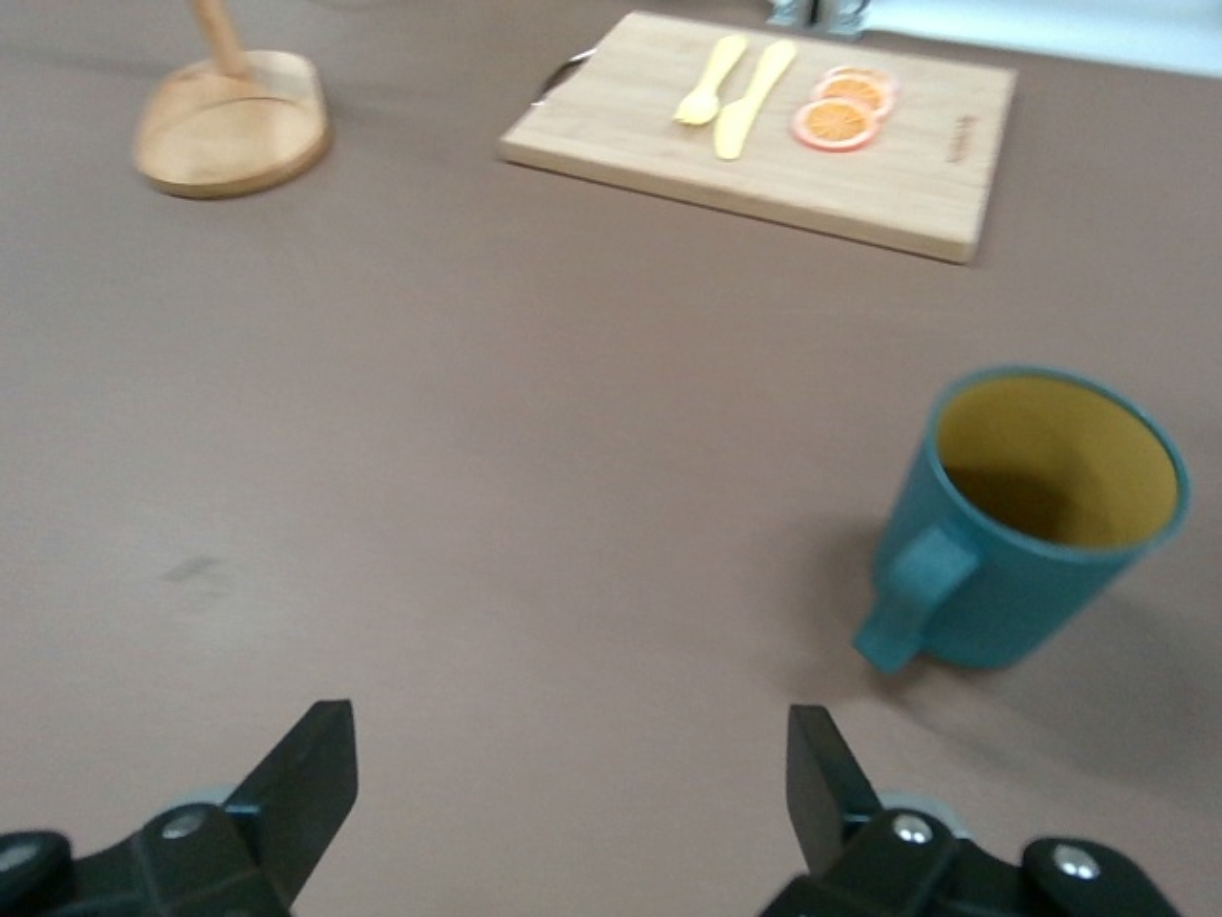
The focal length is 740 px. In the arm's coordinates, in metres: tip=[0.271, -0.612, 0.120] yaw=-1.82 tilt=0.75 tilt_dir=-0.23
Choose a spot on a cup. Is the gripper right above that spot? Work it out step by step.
Cup: pixel (1041, 486)
Going straight down, the gripper lands at: (598, 853)
Error right in the image: about 0.184 m
Error up in the image: about 0.124 m
Image right, in the arm's axes = (cos(yaw), sin(yaw)) = (cos(-1.82), sin(-1.82)) = (-0.247, -0.969)
Image up, in the arm's axes = (-sin(yaw), cos(yaw)) = (0.969, -0.247)
Move = error right * image right + error up * image up = 0.184 * (-0.247, -0.969) + 0.124 * (0.969, -0.247) = (0.075, -0.209) m
Goal = tip + move = (0.271, -0.612) + (0.075, -0.209) = (0.346, -0.821) m
Length of the move = sqrt(0.075^2 + (-0.209)^2) = 0.222 m
Lined up (within 0.02 m)? 0.222 >= 0.02, so no
